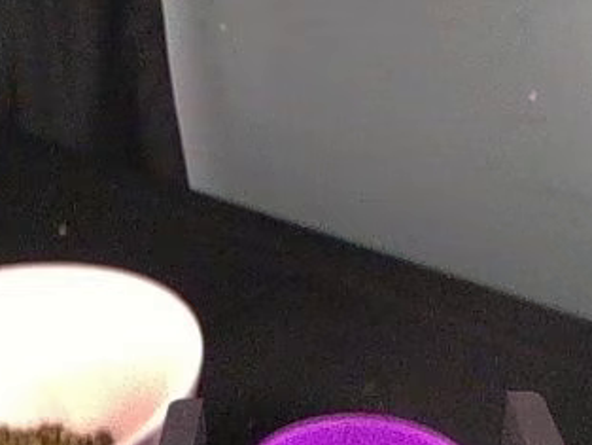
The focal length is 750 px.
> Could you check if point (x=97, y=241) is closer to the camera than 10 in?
nope
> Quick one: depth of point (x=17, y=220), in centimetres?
54.0 cm
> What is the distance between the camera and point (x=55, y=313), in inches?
11.8 in
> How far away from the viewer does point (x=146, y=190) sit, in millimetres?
591 mm
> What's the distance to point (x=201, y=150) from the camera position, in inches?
41.0 in
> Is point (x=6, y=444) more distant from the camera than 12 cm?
yep
